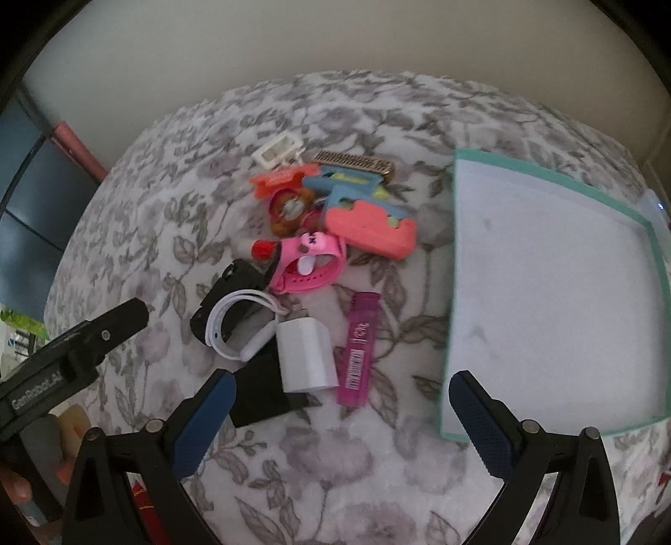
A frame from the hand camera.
As seen in the photo, which lies farther from the camera: the spot at <347, 269> or the pink lighter at pixel <360, 350>?
A: the pink lighter at pixel <360, 350> B: the spot at <347, 269>
Answer: B
Tell me if the white charger at pixel <308, 356> is beyond 28 centimeters from the camera.
A: Yes B: No
Answer: B
Tell me how far into the scene the black adapter at pixel <260, 398> sits, measured from the camera.
A: 15 centimeters B: 3 centimeters C: 7 centimeters
Answer: A
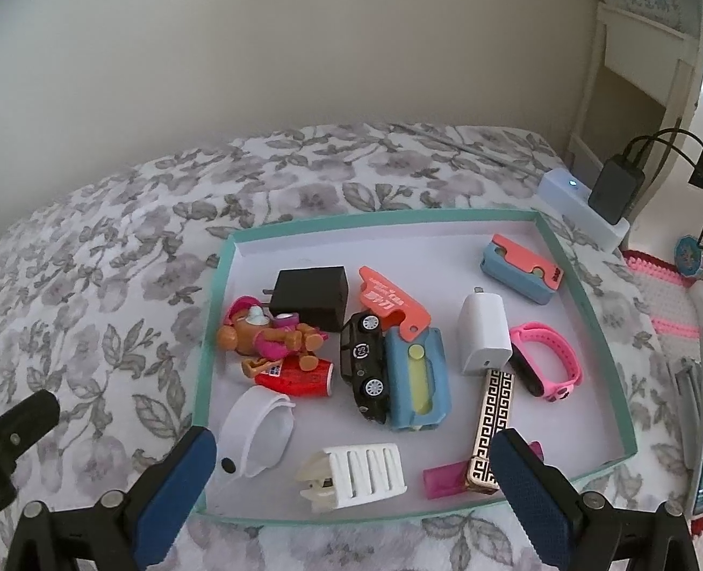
As seen in the photo, which lies farther from the camera: the wall at pixel <291, 50> or the spot at <87, 409>?
A: the wall at pixel <291, 50> B: the spot at <87, 409>
Answer: A
Tell me if the spot at <99, 255> is beyond 50 centimeters from the camera.
A: Yes B: No
Answer: B
Tell me how far into the scene the spot at <178, 88> sits, measured from the camera.
A: 74 centimeters B: 43 centimeters C: 215 centimeters D: 126 centimeters
Answer: B
